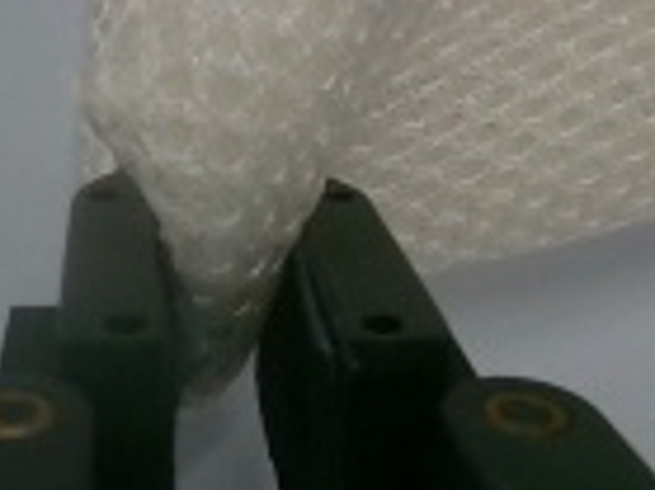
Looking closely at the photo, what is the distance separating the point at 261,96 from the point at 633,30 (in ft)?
0.211

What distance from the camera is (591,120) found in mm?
135

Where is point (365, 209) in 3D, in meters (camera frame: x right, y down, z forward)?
(0.003, -0.004, 0.102)

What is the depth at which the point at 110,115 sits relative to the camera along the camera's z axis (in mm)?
96

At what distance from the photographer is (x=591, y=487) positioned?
68 millimetres

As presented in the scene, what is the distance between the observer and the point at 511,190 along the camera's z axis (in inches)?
5.05

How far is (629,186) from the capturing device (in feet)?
0.452

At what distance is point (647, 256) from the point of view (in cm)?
14.5

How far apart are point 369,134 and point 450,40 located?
0.017 meters

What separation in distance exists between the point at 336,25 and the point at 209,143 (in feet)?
0.065

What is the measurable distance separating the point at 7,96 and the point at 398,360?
0.235ft

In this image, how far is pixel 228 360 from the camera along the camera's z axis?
0.318ft

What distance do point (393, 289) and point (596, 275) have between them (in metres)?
0.061

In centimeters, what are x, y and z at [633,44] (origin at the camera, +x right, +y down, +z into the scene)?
(3.8, -2.6, 14.1)

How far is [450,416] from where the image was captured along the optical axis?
7.4 cm

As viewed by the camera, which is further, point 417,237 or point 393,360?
point 417,237

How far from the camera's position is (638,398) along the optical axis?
0.482 ft

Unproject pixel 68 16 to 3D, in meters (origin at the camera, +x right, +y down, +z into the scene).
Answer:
(-0.034, -0.030, 0.130)

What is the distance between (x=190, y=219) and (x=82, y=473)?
3.5 cm
